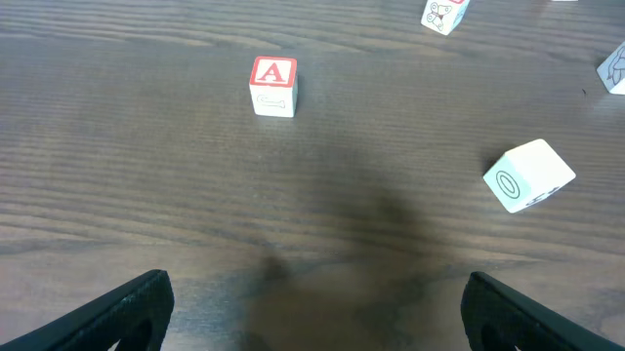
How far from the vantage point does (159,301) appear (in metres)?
0.091

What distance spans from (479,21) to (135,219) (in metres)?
0.341

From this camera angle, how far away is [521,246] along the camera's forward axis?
0.630 feet

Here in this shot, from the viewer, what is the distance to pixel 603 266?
18.7 cm

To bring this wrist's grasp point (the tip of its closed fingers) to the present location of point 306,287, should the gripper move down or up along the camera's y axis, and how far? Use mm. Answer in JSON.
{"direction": "down", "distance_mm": 29}

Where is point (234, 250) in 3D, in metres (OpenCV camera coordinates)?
(-0.047, 0.044, 0.188)

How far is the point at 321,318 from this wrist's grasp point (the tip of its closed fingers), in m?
0.086

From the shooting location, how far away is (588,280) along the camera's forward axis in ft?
0.598

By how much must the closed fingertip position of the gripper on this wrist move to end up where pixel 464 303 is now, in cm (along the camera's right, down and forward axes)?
(4.6, 0.5, 0.1)

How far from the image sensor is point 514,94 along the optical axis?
25.6 cm

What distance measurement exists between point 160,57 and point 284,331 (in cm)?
24.2

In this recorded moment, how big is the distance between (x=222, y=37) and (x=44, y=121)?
0.504 feet

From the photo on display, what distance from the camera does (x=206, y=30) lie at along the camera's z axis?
0.289m

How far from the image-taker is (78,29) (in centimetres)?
28.7

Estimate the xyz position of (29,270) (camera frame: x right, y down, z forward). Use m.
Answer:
(-0.163, 0.054, 0.179)

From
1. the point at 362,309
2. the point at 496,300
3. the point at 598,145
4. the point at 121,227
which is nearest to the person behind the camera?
the point at 496,300

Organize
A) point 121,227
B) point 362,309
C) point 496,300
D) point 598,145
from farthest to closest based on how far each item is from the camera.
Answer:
point 598,145
point 121,227
point 362,309
point 496,300

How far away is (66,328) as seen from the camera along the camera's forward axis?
6.0 cm

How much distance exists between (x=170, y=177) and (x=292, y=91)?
0.101 metres

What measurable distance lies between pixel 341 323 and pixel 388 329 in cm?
2.5

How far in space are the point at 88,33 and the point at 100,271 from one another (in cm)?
22.7

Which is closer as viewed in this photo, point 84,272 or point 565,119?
point 84,272

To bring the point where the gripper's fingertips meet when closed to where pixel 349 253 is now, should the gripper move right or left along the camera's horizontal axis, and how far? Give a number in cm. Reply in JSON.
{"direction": "right", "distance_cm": 2.1}

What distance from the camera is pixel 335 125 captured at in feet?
0.774

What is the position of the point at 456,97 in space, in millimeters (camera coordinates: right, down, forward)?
(113, -63, 253)

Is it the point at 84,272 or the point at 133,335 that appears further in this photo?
the point at 84,272

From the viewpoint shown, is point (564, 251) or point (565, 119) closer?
point (564, 251)
